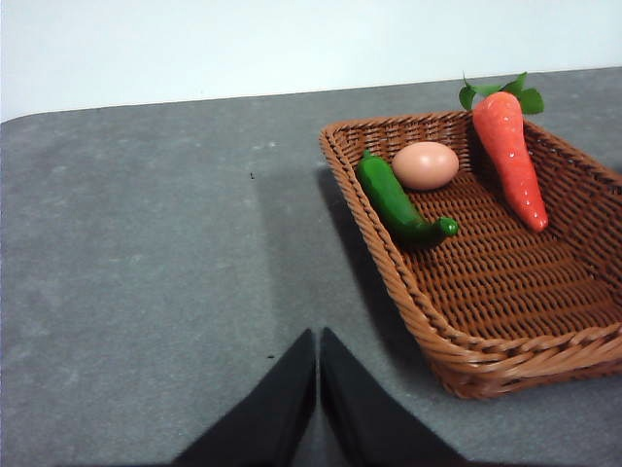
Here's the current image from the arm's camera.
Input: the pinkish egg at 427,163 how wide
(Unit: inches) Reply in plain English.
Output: For the pinkish egg at 427,163, the width is 2.3 inches.
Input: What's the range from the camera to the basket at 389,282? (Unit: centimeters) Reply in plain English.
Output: The basket at 389,282 appears at a camera distance of 22.8 centimeters.
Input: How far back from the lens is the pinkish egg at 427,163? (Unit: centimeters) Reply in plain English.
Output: In this image, the depth of the pinkish egg at 427,163 is roughly 38.5 centimeters.
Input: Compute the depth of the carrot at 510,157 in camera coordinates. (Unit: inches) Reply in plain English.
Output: Looking through the camera, the carrot at 510,157 is about 14.6 inches away.
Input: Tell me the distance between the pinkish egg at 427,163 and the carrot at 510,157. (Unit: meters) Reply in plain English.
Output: The estimated distance from the carrot at 510,157 to the pinkish egg at 427,163 is 0.068 meters.
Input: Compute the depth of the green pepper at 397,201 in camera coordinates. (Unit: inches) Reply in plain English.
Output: The green pepper at 397,201 lies at roughly 13.4 inches from the camera.
